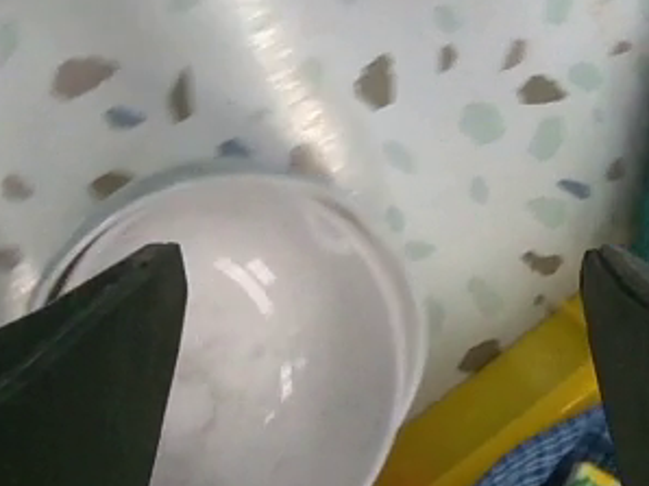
Prompt: dist the surface at (x=554, y=264) to the surface at (x=22, y=151)?
A: 0.310 m B: 0.213 m
Response: B

Prompt: What distance separates the surface at (x=268, y=22) from the camera?
A: 0.288 m B: 3.041 m C: 0.631 m D: 1.385 m
Response: A

Prompt: Find the distance between the surface at (x=645, y=428) and the camera.
A: 0.048 m B: 0.167 m C: 0.073 m D: 0.110 m
Response: D

